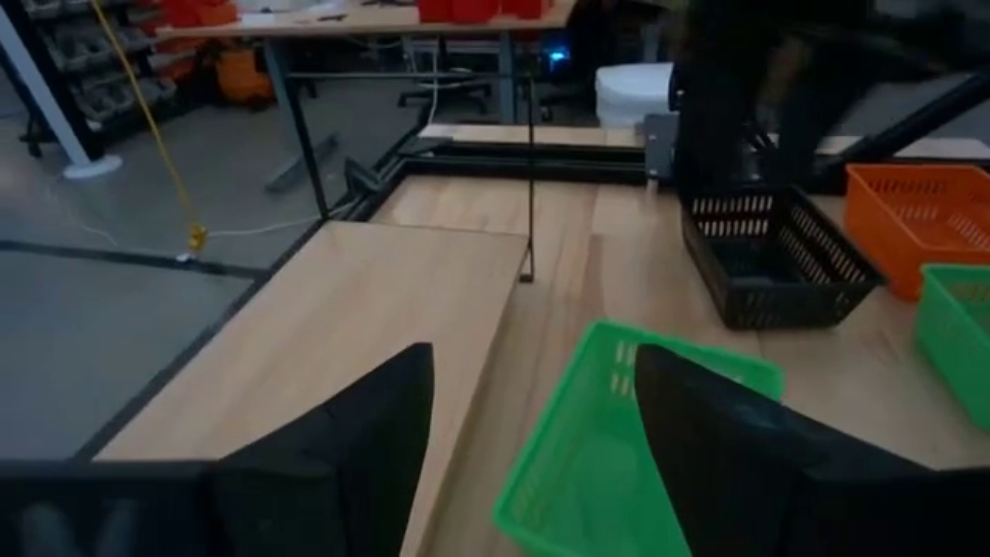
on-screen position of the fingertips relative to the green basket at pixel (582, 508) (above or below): above
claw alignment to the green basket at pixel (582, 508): right by 3.7 cm, down by 16.2 cm
